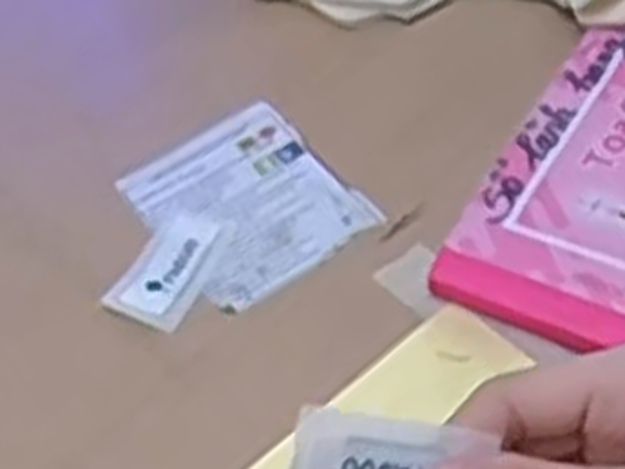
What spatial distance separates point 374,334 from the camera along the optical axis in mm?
501

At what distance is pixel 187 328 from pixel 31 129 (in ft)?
0.445

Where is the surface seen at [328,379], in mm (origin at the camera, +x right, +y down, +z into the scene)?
(6, 51, 494)

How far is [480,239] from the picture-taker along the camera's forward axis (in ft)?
1.649

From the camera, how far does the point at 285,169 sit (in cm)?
55.8

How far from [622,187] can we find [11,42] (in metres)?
0.291

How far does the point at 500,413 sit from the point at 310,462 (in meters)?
0.052

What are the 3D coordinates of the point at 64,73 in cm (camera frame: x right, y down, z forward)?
(-10.9, -7.1, 62.0)

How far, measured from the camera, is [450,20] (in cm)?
60.0

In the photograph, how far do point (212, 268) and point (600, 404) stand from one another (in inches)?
8.37

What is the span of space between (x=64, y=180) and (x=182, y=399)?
12.2 cm

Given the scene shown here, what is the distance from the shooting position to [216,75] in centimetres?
60.2

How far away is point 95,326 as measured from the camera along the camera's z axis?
51.8cm

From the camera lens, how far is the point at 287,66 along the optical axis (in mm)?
601

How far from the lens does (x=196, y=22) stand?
2.048 feet

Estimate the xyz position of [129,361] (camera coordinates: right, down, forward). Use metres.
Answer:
(-0.066, 0.046, 0.508)

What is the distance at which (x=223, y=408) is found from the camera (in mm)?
490
